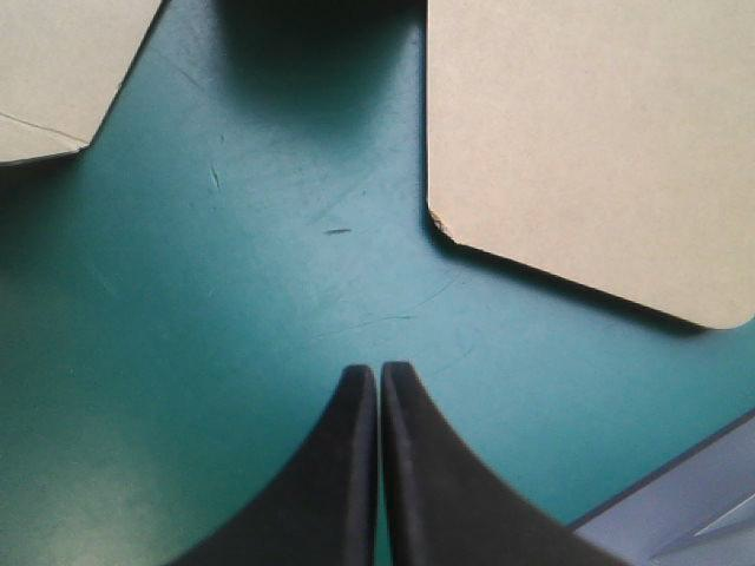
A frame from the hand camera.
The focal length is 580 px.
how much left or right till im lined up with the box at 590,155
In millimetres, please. right: 86 millimetres
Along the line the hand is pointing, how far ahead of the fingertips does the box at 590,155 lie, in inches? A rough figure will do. 5 inches
